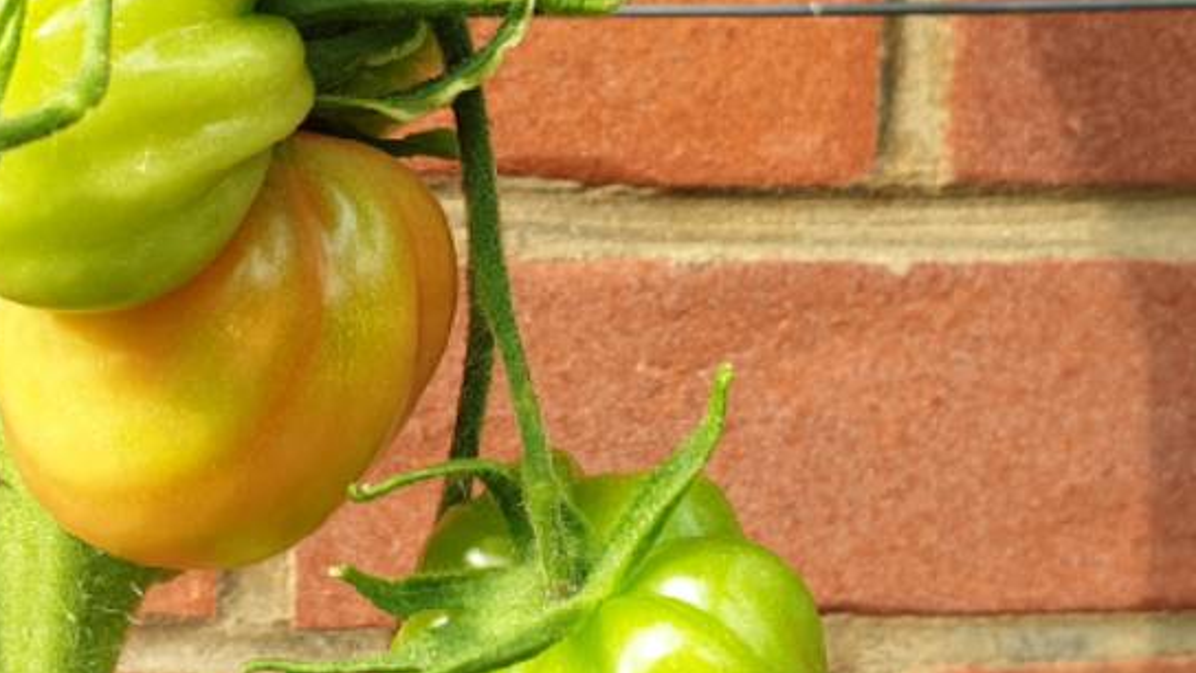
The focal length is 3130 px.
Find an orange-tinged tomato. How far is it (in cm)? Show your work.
Location: (238, 368)
Edge pixels: (49, 509), (445, 218)
Size in pixels = sqrt((445 - 49)^2 + (509 - 218)^2) = 491 px
Real size ≈ 5.8 cm
Distance = focal length * real size / size in pixels = 3130 * 5.8 / 491 = 37.0 cm
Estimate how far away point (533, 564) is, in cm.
38.8
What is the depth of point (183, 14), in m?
0.344
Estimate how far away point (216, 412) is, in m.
0.368
